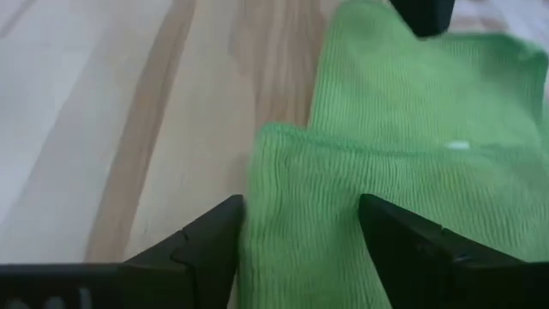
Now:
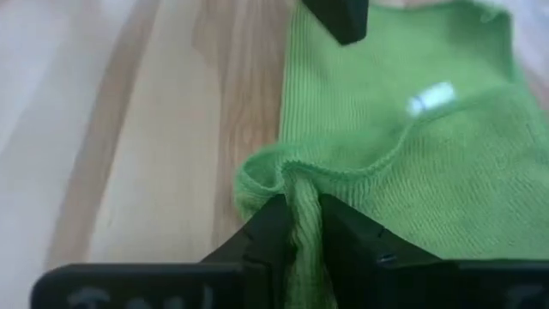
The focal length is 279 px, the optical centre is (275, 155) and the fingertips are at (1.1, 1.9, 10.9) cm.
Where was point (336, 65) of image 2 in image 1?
[367, 85]
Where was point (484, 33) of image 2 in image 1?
[517, 70]
